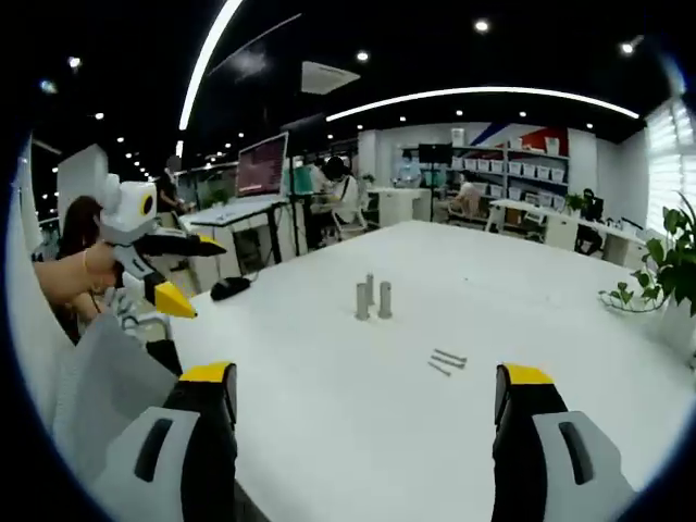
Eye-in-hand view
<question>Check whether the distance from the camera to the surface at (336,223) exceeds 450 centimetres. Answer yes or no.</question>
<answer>no</answer>
